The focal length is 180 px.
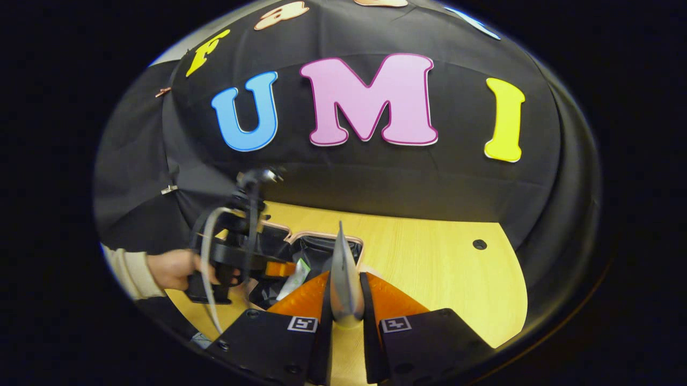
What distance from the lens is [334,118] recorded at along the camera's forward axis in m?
0.441

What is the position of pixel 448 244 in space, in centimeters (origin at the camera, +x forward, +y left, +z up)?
(48.2, -35.3, -17.6)

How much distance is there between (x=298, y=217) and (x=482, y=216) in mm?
784

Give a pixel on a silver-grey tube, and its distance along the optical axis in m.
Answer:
[344,279], 0.093 m

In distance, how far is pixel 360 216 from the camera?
712 mm

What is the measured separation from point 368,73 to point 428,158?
321 mm

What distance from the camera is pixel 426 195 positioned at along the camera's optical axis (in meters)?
0.529

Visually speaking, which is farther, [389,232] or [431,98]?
[389,232]

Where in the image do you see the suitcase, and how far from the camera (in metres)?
(322, 244), 0.503 metres

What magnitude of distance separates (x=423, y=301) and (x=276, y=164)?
69.2cm

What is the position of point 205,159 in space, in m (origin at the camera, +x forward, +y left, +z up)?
(0.619, 0.677, 0.214)

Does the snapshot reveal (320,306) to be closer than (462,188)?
Yes

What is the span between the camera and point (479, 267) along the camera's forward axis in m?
0.355

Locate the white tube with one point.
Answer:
(296,276)

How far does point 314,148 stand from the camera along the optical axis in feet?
1.727

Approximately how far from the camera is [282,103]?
44.3 centimetres

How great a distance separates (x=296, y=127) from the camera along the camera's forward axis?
0.491 m

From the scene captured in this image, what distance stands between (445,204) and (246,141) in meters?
0.770

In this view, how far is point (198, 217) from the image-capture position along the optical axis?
0.711 meters

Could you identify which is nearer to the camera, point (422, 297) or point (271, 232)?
point (422, 297)
